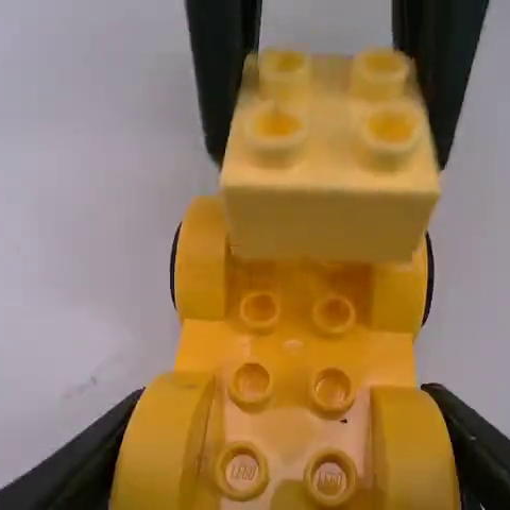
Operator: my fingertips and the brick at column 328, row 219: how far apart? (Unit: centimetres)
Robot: approximately 5.0 cm
